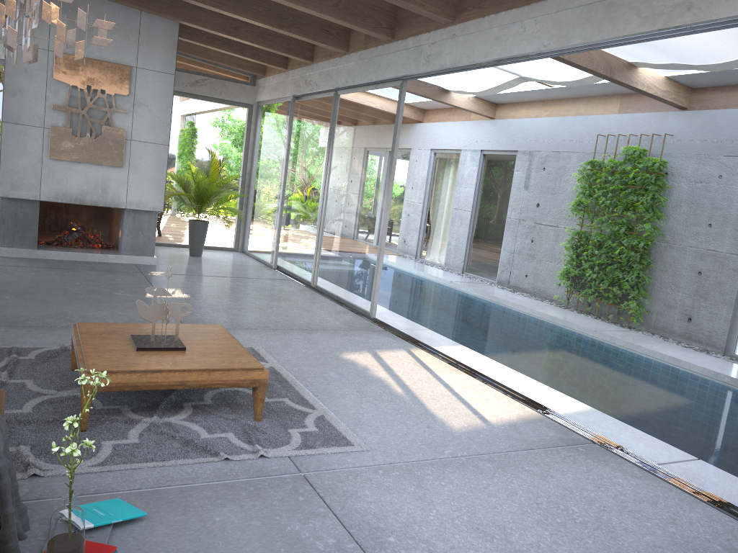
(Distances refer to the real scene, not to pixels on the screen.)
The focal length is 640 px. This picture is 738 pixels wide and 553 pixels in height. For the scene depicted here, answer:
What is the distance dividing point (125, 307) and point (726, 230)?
7173 mm

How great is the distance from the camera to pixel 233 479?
3.20 meters

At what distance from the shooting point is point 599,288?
9774 mm

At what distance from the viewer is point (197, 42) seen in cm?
934

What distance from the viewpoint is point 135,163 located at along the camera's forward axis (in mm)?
8826

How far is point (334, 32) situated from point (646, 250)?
5.12m

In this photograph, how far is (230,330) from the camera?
607cm

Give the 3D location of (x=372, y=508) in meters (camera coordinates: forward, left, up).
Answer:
(3.08, -0.02, -1.12)

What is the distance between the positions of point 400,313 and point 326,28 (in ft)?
12.1

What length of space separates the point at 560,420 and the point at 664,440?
825 millimetres

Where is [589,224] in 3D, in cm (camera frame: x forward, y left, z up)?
(1002, -345, 82)

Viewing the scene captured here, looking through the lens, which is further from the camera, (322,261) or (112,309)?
(322,261)

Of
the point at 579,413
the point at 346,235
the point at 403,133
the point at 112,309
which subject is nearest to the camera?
the point at 579,413

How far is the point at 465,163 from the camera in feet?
42.5

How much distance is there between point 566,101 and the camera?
35.2ft

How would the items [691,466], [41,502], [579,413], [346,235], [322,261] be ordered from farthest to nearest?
[322,261] → [346,235] → [579,413] → [691,466] → [41,502]

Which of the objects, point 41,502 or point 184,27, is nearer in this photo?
point 41,502

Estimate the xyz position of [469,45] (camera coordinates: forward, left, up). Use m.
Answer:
(5.81, -0.91, 2.11)

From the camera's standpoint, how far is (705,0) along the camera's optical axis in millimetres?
3753

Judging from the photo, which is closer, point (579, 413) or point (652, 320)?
point (579, 413)

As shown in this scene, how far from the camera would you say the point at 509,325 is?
8.53 m

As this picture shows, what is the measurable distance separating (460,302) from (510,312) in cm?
78

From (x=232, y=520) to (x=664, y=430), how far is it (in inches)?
144
